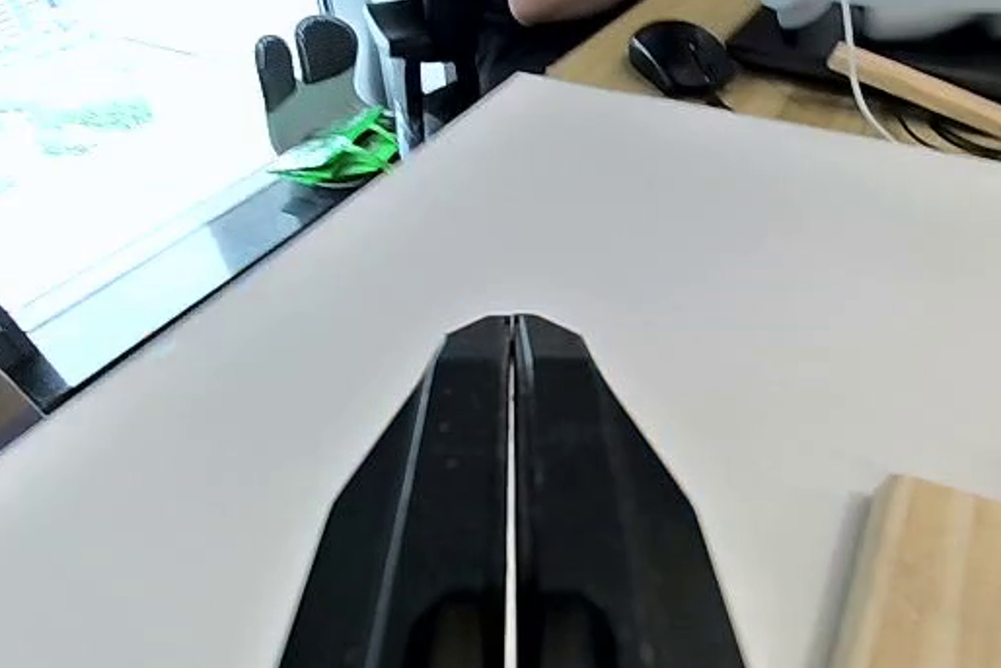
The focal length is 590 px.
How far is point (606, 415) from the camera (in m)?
0.069
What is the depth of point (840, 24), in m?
0.436
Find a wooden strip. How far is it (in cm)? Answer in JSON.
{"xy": [927, 96], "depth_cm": 38.6}
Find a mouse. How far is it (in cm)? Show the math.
Pixel: (684, 57)
Endpoints: (631, 36), (730, 83)
Size in pixels = sqrt((730 - 631)^2 + (83 - 36)^2) = 110 px
Real size: about 8.8 cm
Distance = focal length * real size / size in pixels = 590 * 8.8 / 110 = 47.2 cm
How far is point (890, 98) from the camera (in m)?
0.415
